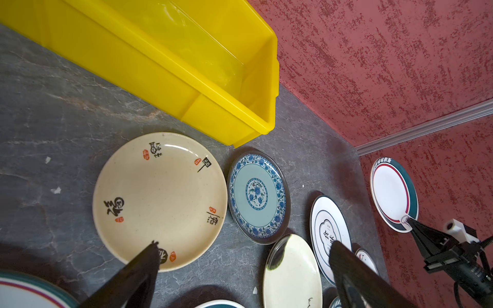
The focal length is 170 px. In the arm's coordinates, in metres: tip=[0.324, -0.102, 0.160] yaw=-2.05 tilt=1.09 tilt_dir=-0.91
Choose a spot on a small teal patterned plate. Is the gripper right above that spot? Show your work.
Small teal patterned plate: at (257, 194)
Going straight down, the gripper lands at: (160, 250)
Offset right in the picture ≈ 0.154 m
Offset up in the picture ≈ 0.085 m
Picture right, in the arm's axes = (cos(yaw), sin(yaw)) = (cos(-2.05), sin(-2.05)) = (-0.461, -0.887)
Picture up, in the arm's axes = (-sin(yaw), cos(yaw)) = (0.887, -0.461)
Move = offset right × picture right + offset up × picture up = 0.154 × (-0.461, -0.887) + 0.085 × (0.887, -0.461) = (0.004, -0.176) m
New position = tip + move = (0.324, -0.102) + (0.004, -0.176) = (0.328, -0.278) m
Distance to move = √(0.004² + (-0.176)²) = 0.176 m
Lined up (within 0.02 m)? 0.176 ≥ 0.02, so no
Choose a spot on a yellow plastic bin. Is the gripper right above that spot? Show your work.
Yellow plastic bin: at (187, 66)
Going straight down, the gripper lands at: (160, 250)
Offset right in the picture ≈ -0.036 m (measured parallel to the ground, though from here the point appears right of the landing spot)
Offset up in the picture ≈ 0.156 m
Picture right, in the arm's axes = (cos(yaw), sin(yaw)) = (cos(-2.05), sin(-2.05)) = (-0.461, -0.887)
Picture up, in the arm's axes = (-sin(yaw), cos(yaw)) = (0.887, -0.461)
Move = offset right × picture right + offset up × picture up = -0.036 × (-0.461, -0.887) + 0.156 × (0.887, -0.461) = (0.155, -0.040) m
New position = tip + move = (0.324, -0.102) + (0.155, -0.040) = (0.479, -0.142) m
Distance to move = √(0.155² + (-0.040)²) = 0.160 m
Lined up (within 0.02 m)? 0.160 ≥ 0.02, so no
